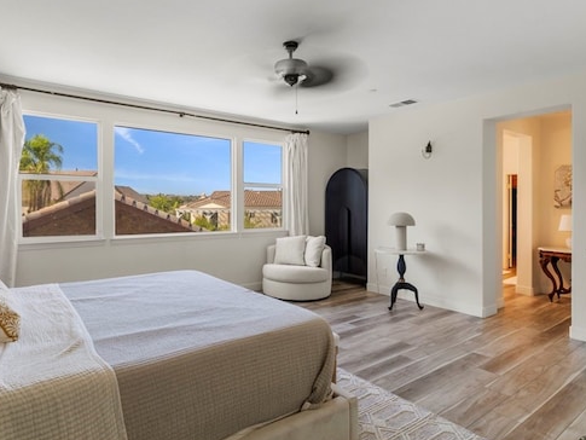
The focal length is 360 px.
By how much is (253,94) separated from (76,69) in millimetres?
1807

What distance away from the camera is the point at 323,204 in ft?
21.0

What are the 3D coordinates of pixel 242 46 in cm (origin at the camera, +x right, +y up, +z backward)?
(-41, 139, -281)

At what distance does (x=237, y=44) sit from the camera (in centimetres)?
277

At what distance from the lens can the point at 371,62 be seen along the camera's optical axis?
127 inches

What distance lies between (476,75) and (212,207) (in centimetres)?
362

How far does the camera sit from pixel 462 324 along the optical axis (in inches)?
161

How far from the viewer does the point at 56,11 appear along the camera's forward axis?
226 cm

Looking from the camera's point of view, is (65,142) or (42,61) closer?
(42,61)

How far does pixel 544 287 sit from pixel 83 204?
639cm

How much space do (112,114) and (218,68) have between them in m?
1.73

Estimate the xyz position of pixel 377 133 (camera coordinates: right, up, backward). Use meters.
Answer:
(1.25, 1.30, -5.43)

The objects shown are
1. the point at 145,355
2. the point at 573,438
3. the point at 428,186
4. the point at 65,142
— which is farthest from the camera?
the point at 428,186

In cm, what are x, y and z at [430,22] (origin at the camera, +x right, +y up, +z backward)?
(96, 138, -253)

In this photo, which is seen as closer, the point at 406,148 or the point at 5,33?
the point at 5,33

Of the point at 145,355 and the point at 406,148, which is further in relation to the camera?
the point at 406,148

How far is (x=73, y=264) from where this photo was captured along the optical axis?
3.95 m

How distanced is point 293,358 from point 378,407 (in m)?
1.00

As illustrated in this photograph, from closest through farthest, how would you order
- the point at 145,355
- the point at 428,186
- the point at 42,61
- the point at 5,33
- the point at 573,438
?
the point at 145,355, the point at 573,438, the point at 5,33, the point at 42,61, the point at 428,186

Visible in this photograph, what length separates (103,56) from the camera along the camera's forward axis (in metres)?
2.99

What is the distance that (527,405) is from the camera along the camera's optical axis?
2474 mm

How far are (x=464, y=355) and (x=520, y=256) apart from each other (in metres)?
3.01

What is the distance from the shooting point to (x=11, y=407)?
112 centimetres
